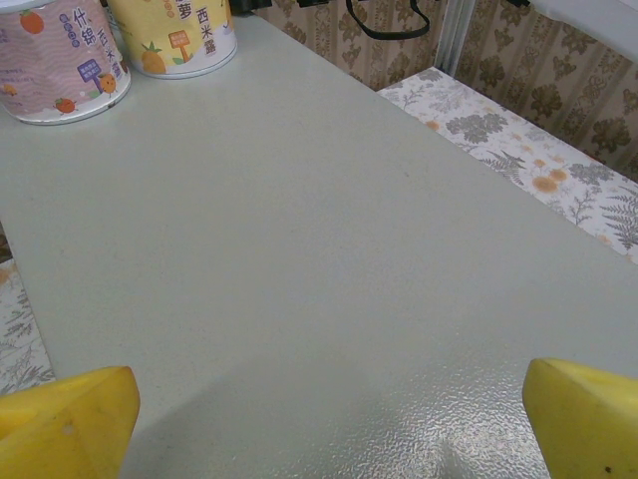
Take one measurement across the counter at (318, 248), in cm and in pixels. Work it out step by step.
Physical size ≈ 26.3 cm
Opposite edges: (12, 248), (608, 248)
Apparent size = 608 − 12 = 596 px
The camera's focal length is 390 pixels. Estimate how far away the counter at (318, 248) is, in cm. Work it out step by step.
Distance from the camera = focal length × physical size / apparent size = 390 × 26.3 / 596 = 17.2 cm
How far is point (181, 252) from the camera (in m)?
0.168
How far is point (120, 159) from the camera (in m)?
0.206
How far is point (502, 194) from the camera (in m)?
0.188
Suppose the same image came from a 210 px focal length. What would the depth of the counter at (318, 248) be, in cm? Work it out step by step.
Distance from the camera = focal length × physical size / apparent size = 210 × 26.3 / 596 = 9.3 cm
